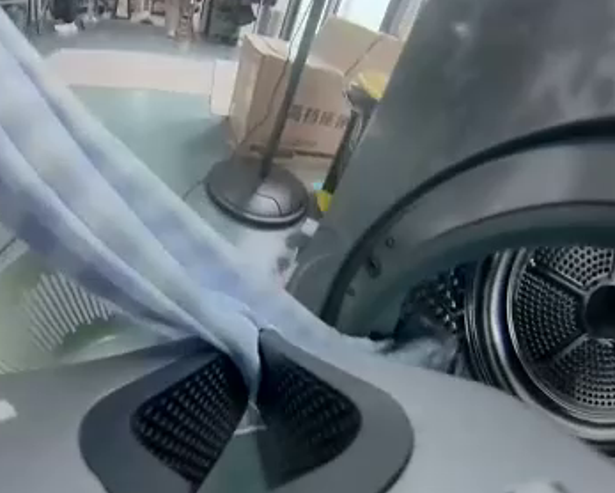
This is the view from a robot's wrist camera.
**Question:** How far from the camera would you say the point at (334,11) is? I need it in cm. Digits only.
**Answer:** 167.4

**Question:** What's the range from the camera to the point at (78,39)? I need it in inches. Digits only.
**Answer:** 61.0

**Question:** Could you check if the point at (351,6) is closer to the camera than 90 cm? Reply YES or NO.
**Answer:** NO

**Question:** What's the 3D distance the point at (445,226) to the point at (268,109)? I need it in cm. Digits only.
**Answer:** 99.0

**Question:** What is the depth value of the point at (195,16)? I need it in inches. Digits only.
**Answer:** 102.1

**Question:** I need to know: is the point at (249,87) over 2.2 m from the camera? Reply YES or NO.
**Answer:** NO

